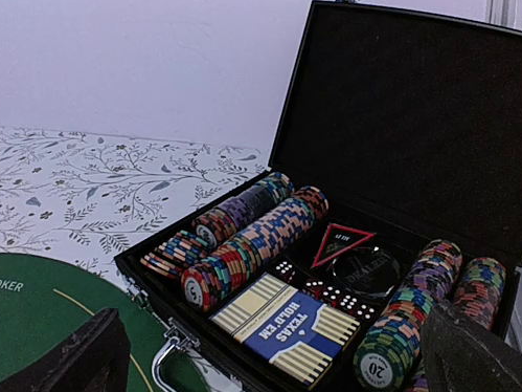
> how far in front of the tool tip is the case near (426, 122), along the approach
The case near (426, 122) is 22.7 cm ahead.
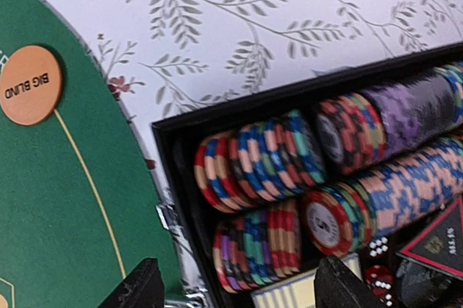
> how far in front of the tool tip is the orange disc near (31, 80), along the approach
The orange disc near (31, 80) is 8.1 cm ahead.
